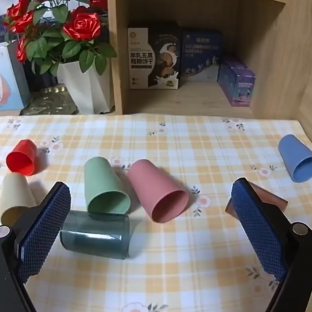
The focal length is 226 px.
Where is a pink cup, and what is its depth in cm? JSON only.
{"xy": [158, 189], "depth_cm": 33.3}
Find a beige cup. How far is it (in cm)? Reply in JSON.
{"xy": [16, 199], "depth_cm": 30.5}
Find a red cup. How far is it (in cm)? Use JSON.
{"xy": [21, 157], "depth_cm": 43.8}
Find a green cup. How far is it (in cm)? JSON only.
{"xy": [105, 187], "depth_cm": 33.4}
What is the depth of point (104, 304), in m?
0.238
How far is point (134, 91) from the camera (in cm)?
78.9
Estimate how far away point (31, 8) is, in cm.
40.1
